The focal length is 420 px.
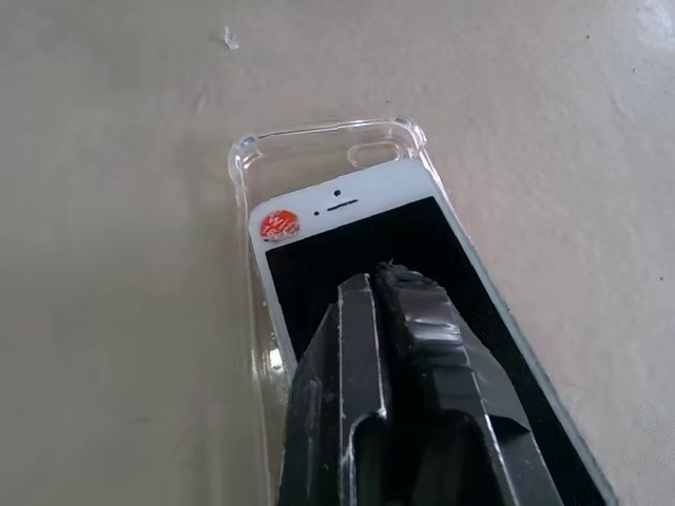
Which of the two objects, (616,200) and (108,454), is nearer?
(108,454)

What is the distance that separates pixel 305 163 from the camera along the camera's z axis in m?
0.128

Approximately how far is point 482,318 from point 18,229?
0.131 m

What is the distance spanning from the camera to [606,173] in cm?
12.2

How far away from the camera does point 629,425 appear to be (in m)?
0.092

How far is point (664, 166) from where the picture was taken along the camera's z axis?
122 mm

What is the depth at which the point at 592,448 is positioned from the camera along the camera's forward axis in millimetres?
92

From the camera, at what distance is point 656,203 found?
11.7 centimetres

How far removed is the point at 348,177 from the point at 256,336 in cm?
5.0

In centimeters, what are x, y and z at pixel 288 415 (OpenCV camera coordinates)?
(-0.6, 2.4, 6.0)

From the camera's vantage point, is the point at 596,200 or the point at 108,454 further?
the point at 596,200

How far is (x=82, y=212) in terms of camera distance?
12.1cm

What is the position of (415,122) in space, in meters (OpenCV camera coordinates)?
(0.026, -0.042, 0.133)

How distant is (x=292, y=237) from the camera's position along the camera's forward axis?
111mm

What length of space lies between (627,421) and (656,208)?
61 mm

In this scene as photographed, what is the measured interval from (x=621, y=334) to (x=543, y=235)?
3.1cm

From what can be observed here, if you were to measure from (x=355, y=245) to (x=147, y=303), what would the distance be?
57 millimetres

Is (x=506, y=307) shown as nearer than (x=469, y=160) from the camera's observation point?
Yes

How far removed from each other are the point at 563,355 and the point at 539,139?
0.067 m

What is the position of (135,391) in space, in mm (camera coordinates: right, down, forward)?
(-47, 34, 100)

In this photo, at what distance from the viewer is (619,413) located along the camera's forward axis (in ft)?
0.307
